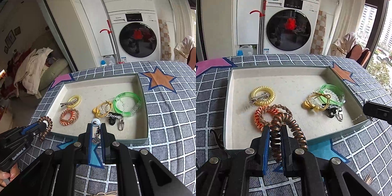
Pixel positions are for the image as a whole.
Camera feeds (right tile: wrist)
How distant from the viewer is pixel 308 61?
0.432m

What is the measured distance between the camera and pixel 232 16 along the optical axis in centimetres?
63.3

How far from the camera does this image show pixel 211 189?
0.036 metres

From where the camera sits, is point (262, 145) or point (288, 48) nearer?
point (262, 145)

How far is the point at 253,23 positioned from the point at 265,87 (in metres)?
1.072

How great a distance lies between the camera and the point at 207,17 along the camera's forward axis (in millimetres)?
543

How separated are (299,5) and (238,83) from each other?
1.141 metres

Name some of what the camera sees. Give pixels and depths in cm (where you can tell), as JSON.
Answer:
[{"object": "metal clip", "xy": [262, 95], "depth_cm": 24.3}, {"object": "shallow tray", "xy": [229, 90], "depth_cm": 21.2}, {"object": "washing machine", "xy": [289, 25], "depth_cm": 106.0}, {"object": "brown spiral hair tie", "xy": [289, 130]}]

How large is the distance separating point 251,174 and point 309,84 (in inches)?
11.04

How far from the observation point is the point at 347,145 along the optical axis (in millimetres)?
207

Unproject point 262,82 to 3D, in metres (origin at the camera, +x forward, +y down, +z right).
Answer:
(0.287, -0.040, -0.078)

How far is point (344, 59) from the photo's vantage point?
1.765ft

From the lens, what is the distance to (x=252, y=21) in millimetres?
948

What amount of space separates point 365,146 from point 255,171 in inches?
9.70

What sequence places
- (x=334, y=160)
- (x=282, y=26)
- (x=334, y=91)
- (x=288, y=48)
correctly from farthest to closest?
1. (x=288, y=48)
2. (x=282, y=26)
3. (x=334, y=91)
4. (x=334, y=160)

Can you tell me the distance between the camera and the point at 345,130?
0.198m

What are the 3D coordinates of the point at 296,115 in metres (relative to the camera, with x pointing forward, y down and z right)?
(0.235, 0.034, 0.006)

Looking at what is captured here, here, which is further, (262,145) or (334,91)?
(334,91)
